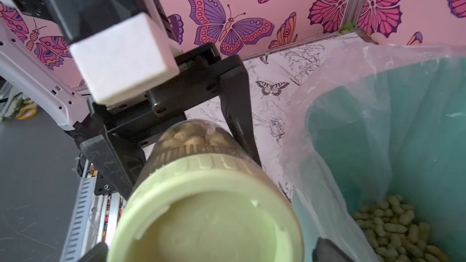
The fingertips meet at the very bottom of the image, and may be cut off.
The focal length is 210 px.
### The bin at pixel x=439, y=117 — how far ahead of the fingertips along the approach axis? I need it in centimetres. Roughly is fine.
16 centimetres more.

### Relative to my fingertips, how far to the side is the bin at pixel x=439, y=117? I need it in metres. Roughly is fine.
Probably 0.26 metres to the right.

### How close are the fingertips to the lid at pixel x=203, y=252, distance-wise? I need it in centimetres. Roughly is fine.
Around 1 centimetre, I'd say.

